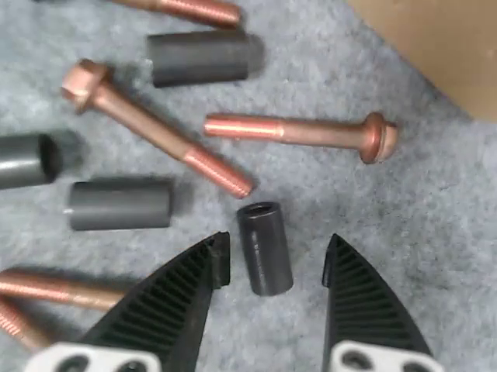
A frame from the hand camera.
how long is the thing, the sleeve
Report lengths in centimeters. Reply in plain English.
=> 3.7 centimeters end to end.
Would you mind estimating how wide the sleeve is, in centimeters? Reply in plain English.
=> About 1.8 centimeters.
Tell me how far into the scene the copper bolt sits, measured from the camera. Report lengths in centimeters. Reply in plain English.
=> I'd estimate 13.7 centimeters.
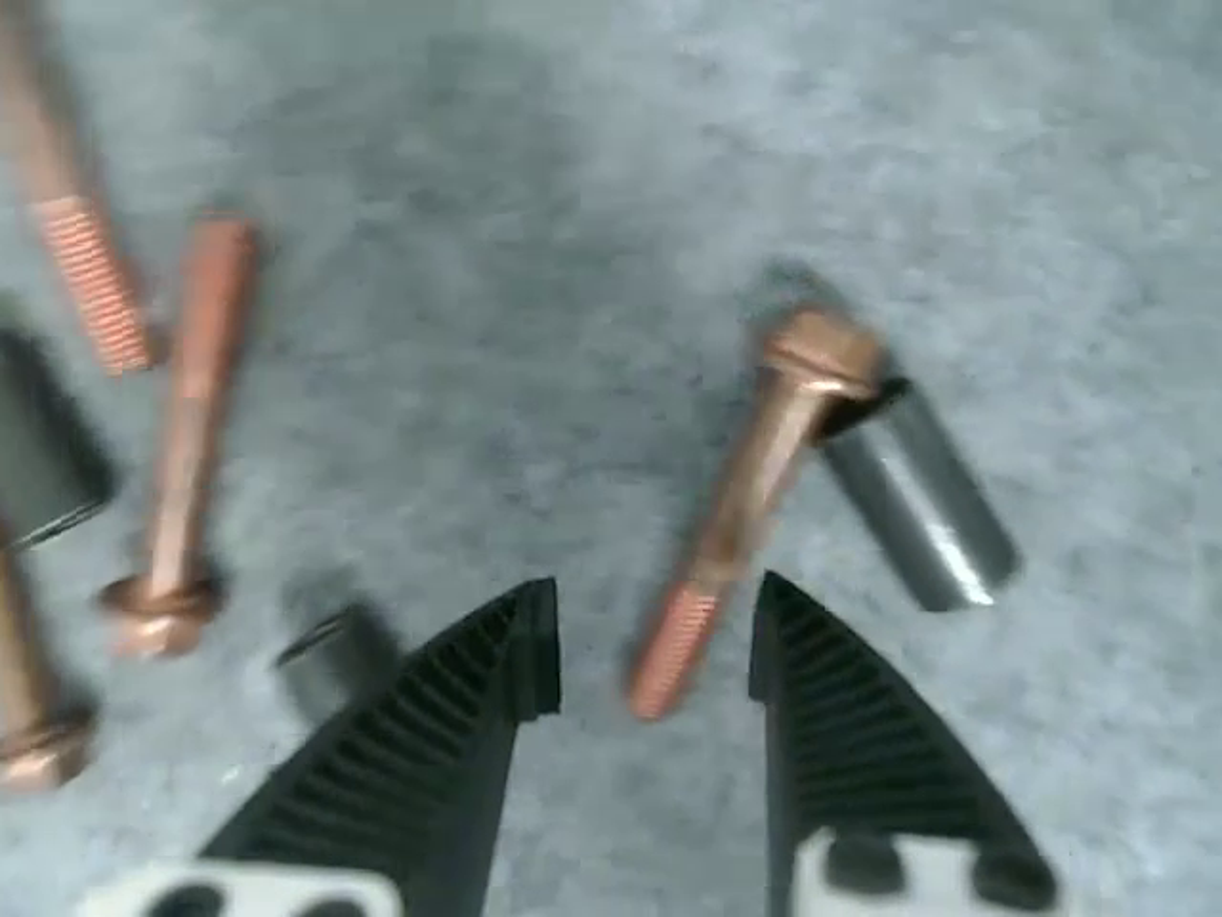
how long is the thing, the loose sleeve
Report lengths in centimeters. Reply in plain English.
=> 3.5 centimeters end to end.
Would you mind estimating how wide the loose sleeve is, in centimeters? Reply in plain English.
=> About 1.7 centimeters.
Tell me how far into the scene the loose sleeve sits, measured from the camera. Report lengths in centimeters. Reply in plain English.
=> I'd estimate 12.9 centimeters.
